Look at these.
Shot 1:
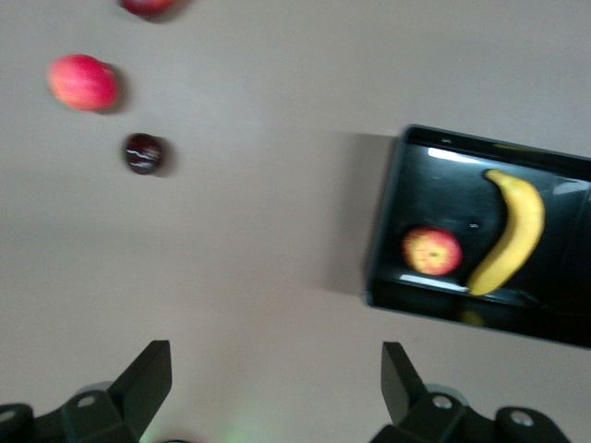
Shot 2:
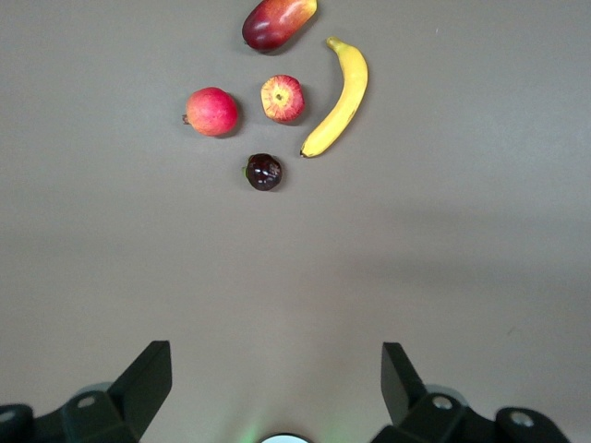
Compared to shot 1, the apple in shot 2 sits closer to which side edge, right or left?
Left.
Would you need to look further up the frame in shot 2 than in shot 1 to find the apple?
Yes.
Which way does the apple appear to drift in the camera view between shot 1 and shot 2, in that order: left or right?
Left.
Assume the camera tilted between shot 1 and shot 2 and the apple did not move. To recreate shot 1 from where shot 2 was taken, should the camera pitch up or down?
Up.
